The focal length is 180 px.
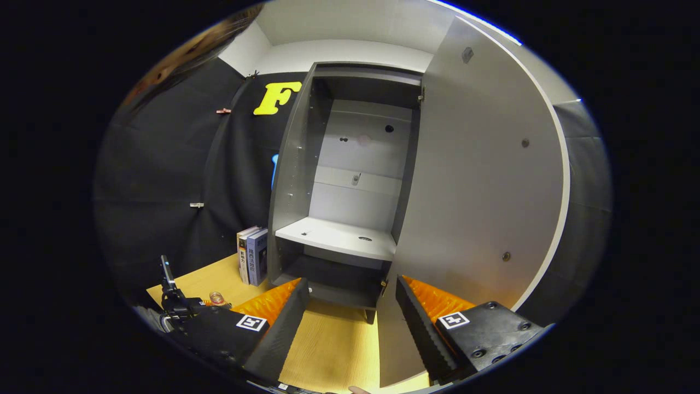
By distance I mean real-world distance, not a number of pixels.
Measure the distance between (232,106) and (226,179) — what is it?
0.58 meters

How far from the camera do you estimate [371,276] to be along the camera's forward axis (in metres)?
0.63

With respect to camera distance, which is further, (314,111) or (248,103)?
(248,103)

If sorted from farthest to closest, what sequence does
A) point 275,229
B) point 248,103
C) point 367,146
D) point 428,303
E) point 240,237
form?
point 248,103 > point 367,146 > point 240,237 > point 275,229 > point 428,303

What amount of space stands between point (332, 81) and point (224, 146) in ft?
2.82

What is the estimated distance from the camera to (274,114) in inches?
33.92

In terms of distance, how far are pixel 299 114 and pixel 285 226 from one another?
1.251ft

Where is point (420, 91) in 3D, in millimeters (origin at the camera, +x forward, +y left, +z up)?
(424, -221, 397)

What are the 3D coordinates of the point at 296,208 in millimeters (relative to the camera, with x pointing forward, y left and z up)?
(565, 184, -27)

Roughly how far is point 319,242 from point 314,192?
12.37 inches

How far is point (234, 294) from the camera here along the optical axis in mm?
466

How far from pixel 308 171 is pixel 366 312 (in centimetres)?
62.5

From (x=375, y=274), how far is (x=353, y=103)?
0.82 m

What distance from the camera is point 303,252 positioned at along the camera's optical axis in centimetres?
72.7

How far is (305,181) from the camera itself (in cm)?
60.0

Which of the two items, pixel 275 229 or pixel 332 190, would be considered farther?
pixel 332 190

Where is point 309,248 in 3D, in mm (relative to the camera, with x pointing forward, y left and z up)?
(724, 180, -233)

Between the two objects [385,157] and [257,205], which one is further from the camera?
[257,205]

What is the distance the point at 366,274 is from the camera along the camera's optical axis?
649 millimetres

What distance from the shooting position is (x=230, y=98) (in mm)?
780

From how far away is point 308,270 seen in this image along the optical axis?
59.8 centimetres

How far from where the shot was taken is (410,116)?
0.63m

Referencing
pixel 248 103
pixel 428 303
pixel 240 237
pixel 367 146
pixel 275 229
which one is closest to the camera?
pixel 428 303
